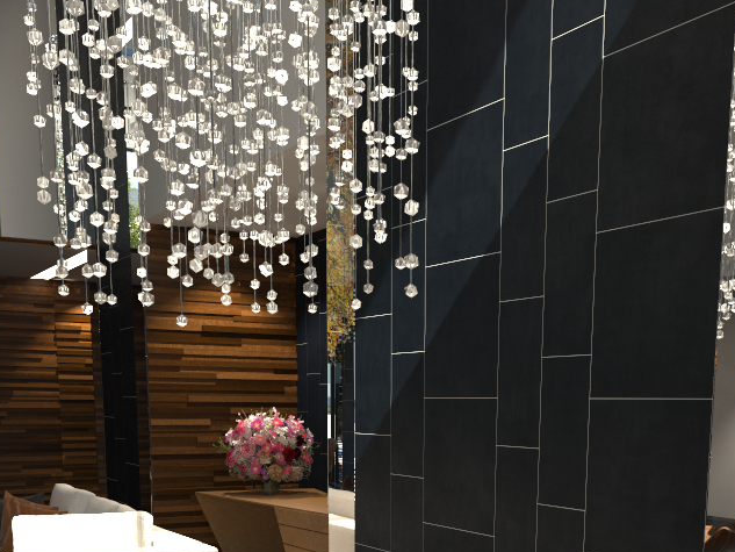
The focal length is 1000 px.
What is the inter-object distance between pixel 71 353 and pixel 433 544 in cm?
863

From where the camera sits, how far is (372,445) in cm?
489

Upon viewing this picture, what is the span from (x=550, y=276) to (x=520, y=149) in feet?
1.69

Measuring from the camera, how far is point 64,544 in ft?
16.6

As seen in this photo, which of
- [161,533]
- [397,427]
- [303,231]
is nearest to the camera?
[303,231]

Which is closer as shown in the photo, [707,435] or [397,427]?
[707,435]

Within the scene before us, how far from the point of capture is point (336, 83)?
12.6ft

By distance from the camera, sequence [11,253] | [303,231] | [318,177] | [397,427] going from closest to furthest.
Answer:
[303,231]
[397,427]
[318,177]
[11,253]

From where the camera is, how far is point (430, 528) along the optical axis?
4.38 m

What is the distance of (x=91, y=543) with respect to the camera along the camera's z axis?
512 cm

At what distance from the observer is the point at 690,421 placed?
3.11 m

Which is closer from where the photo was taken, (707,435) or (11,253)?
(707,435)

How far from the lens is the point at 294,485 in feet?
28.3

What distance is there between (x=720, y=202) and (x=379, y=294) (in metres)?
2.07

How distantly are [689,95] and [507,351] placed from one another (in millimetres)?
1146

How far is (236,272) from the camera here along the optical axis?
8.61m

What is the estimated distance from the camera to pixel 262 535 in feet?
26.4

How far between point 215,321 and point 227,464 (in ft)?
4.20

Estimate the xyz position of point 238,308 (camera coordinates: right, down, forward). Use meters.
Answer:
(-1.06, 0.27, 8.58)

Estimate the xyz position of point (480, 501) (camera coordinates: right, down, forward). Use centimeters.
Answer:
(46, 90, 406)

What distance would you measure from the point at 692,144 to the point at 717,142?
10cm

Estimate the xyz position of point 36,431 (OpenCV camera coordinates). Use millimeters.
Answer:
(-3841, 1764, 11805)

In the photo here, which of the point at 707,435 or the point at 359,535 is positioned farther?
the point at 359,535
